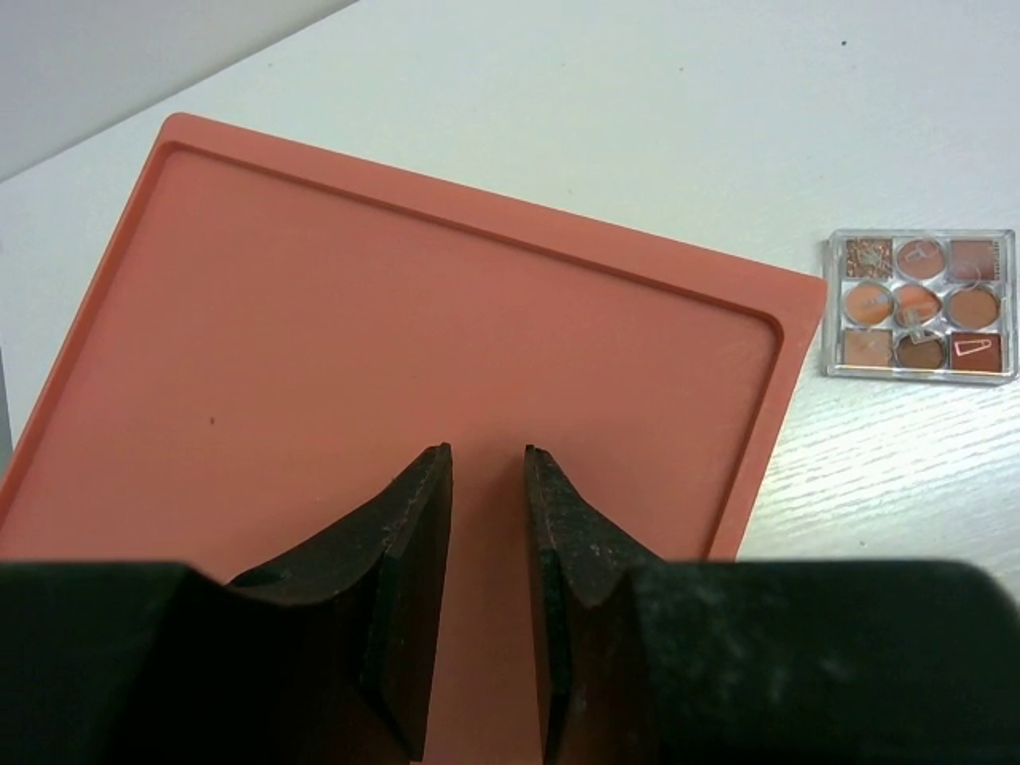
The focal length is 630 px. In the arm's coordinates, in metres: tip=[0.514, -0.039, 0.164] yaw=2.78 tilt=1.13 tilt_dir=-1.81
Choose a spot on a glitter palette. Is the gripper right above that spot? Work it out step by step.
Glitter palette: at (921, 302)
Where the gripper would land: (498, 465)
Offset right in the picture: about 0.151 m
Offset up in the picture: about 0.078 m
Picture right, in the arm's axes = (cos(yaw), sin(yaw)) = (cos(2.78), sin(2.78)) = (-0.935, 0.354)
Picture up, in the arm's axes = (-sin(yaw), cos(yaw)) = (-0.354, -0.935)
Move = offset right * picture right + offset up * picture up = 0.151 * (-0.935, 0.354) + 0.078 * (-0.354, -0.935) = (-0.169, -0.019) m
Goal = tip + move = (0.514, -0.039) + (-0.169, -0.019) = (0.345, -0.058) m
Length of the move = sqrt((-0.169)^2 + (-0.019)^2) = 0.170 m
Lined up (within 0.02 m)? 0.170 >= 0.02, so no
